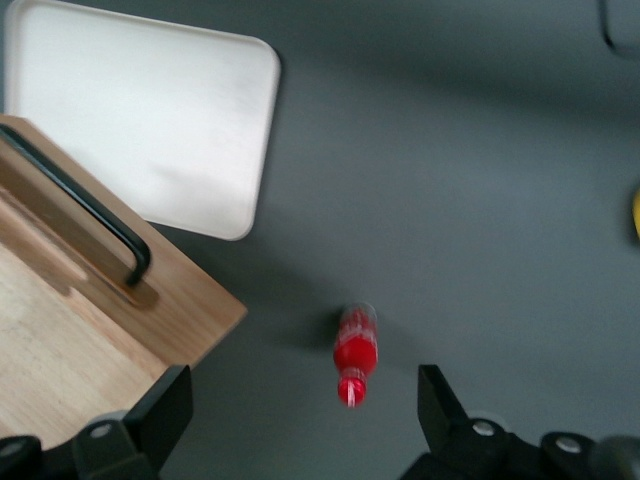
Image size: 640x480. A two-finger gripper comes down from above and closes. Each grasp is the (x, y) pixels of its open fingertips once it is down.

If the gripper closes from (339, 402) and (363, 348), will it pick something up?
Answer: Yes

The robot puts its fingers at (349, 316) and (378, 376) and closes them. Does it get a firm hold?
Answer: No

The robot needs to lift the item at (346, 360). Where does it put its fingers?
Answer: [[329, 369], [376, 373]]

